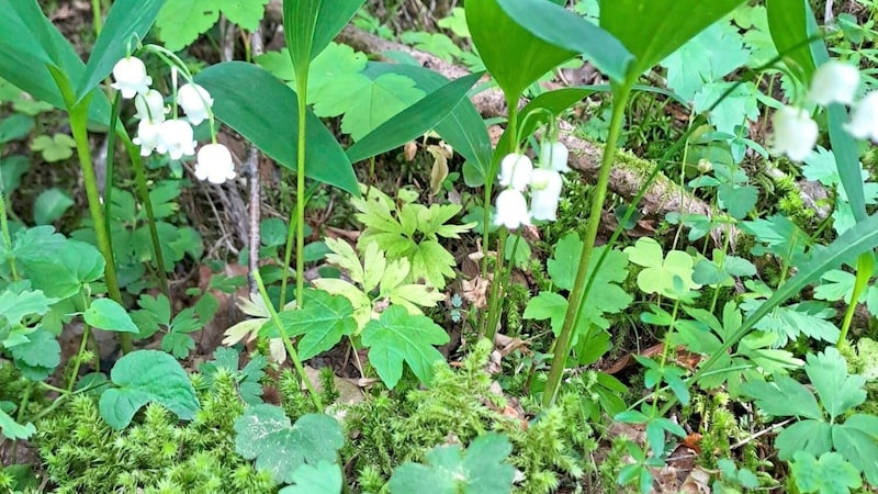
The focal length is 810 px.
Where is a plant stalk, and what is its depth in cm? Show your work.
Location: (588, 246)
Edges: (549, 404), (631, 78)
Apparent size = sqrt((631 - 549)^2 + (404 - 78)^2) = 336 px
Actual size: about 11.7 cm
Depth = focal length * actual size / apparent size = 810 * 11.7 / 336 = 28.2 cm
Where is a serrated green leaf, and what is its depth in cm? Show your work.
Location: (285, 440)
Edges: (235, 437), (342, 444)
Apparent size = sqrt((342 - 235)^2 + (444 - 437)^2) = 107 px
Actual size: about 3.8 cm
Depth = focal length * actual size / apparent size = 810 * 3.8 / 107 = 28.8 cm
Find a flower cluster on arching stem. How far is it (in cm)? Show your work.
Location: (171, 124)
Edges: (116, 63), (229, 179)
Apparent size = sqrt((229 - 116)^2 + (179 - 63)^2) = 162 px
Actual size: about 6.2 cm
Depth = focal length * actual size / apparent size = 810 * 6.2 / 162 = 31.0 cm
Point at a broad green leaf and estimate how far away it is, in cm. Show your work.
Location: (274, 120)
Edges: (206, 68), (358, 188)
Apparent size = sqrt((358 - 206)^2 + (188 - 68)^2) = 194 px
Actual size: about 7.9 cm
Depth = focal length * actual size / apparent size = 810 * 7.9 / 194 = 33.0 cm
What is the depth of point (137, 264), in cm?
47.8
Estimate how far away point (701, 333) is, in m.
0.315
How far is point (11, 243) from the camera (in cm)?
33.7
